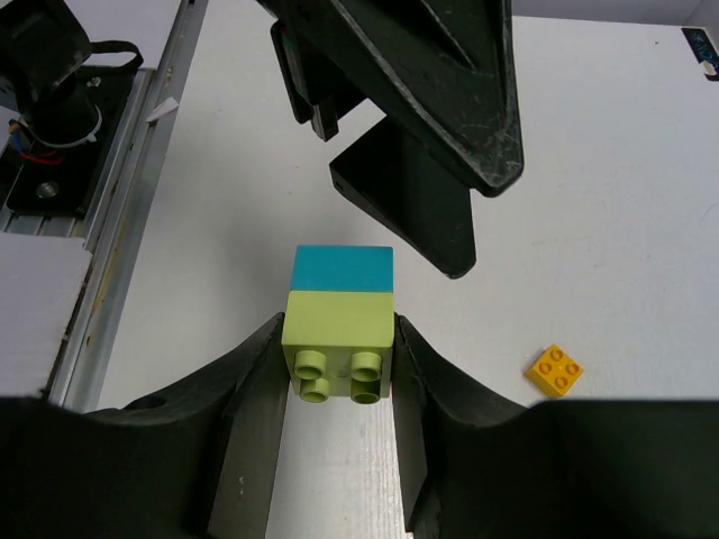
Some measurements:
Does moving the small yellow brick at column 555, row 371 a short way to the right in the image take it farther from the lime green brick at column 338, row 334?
Yes
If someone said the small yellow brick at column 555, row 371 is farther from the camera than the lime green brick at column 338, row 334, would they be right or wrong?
Right
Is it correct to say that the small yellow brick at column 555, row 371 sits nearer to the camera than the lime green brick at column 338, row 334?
No
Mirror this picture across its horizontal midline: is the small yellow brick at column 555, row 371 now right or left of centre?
Right
